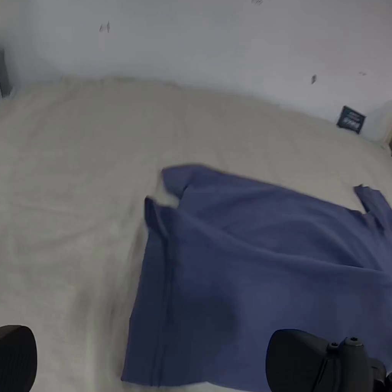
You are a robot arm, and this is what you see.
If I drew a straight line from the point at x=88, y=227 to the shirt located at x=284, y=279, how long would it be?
It comes to 25cm.
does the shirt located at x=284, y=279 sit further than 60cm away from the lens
no
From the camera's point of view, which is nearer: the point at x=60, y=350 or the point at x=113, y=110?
It looks like the point at x=60, y=350 is nearer.
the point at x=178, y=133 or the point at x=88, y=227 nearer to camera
Should be the point at x=88, y=227.
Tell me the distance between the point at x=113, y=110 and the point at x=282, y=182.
They're about 45cm apart.
